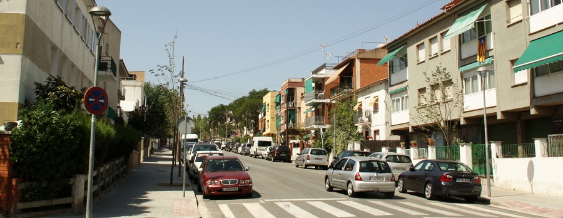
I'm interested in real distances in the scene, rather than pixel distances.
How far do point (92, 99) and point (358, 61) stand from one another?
36.5 meters

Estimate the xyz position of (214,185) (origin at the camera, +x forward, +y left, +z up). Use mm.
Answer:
(15766, 2271, -2591)

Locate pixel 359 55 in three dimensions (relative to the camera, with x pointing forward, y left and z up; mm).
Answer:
(44375, -7473, 5132)

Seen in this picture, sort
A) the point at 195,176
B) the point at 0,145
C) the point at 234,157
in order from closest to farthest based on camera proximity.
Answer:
1. the point at 0,145
2. the point at 234,157
3. the point at 195,176

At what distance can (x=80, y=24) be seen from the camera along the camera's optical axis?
70.3 ft

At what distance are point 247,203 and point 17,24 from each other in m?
8.44

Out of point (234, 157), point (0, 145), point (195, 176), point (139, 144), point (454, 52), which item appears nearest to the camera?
point (0, 145)

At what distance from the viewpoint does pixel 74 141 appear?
11.7m

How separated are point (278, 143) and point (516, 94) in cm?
5412

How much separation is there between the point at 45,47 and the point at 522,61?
1841 centimetres

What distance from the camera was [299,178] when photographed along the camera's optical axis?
24.8 metres

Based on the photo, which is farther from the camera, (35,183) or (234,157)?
(234,157)

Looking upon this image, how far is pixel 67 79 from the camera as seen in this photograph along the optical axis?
1853 cm

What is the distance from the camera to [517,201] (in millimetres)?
16062

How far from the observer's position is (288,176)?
25891 millimetres

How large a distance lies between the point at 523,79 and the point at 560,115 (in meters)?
2.20

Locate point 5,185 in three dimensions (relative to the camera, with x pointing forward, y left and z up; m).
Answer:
(10.70, 6.39, -1.77)

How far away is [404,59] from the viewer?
3316cm

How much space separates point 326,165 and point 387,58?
9367 millimetres

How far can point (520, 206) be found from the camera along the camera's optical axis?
15.2m

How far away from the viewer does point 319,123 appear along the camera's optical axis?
169ft

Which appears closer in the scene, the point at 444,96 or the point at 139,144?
the point at 444,96
